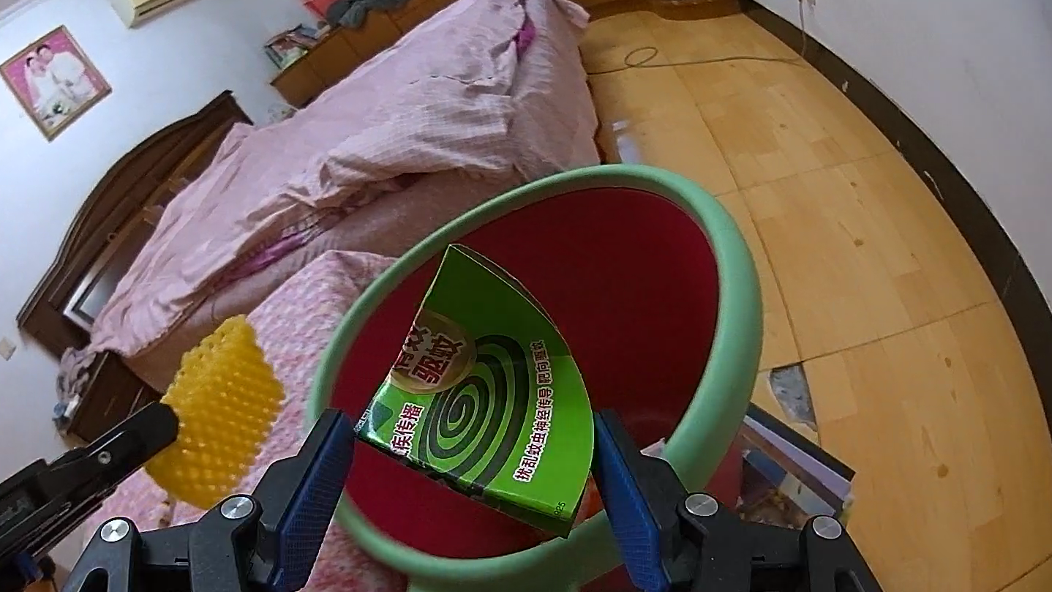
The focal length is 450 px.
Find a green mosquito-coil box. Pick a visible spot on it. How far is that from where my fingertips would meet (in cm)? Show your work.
Where the fingertips would meet: pixel (477, 424), depth ≈ 12.9 cm
Green mosquito-coil box: pixel (491, 414), depth ≈ 11.5 cm
Forward = object depth - fingertip depth = 11.5 - 12.9 = -1.4 cm
Right of the fingertips ≈ 0.4 cm
Down from the fingertips ≈ -0.7 cm
Total distance = sqrt(forward^2 + right^2 + down^2) = sqrt((-1.4)^2 + 0.4^2 + (-0.7)^2) = 1.6 cm
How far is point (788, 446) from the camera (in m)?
0.314
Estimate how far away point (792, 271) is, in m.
0.749
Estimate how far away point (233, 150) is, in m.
2.369
